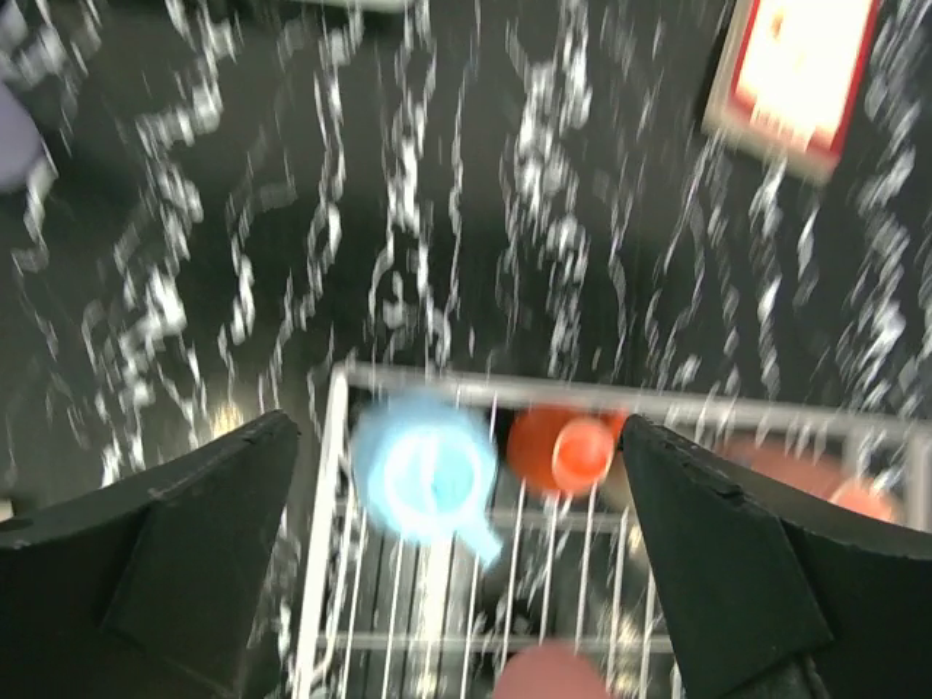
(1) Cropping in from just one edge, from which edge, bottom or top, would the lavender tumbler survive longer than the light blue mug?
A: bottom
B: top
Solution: A
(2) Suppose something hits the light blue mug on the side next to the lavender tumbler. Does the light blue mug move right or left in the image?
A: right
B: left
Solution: A
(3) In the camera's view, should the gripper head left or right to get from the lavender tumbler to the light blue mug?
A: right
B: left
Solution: A
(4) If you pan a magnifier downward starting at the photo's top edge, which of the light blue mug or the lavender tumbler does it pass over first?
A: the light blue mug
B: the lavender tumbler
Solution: B
